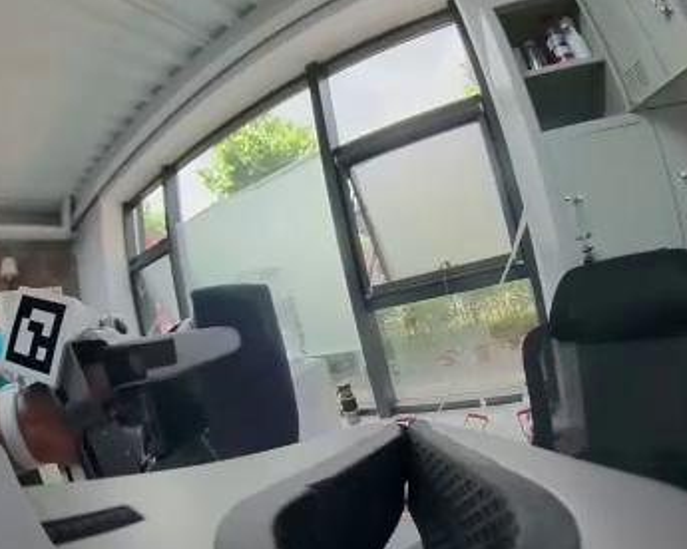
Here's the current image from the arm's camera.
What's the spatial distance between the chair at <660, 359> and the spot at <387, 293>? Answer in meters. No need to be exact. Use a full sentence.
The 3D distance between the chair at <660, 359> and the spot at <387, 293> comes to 1.3 m.

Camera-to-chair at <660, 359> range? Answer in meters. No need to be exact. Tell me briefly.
The depth at the chair at <660, 359> is 0.4 m.

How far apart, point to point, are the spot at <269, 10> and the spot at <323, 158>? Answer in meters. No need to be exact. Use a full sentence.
The spot at <323, 158> lies at a distance from the spot at <269, 10> of about 1.0 m.

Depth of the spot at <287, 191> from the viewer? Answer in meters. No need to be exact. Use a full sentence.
The estimated depth of the spot at <287, 191> from the camera is 2.0 m.

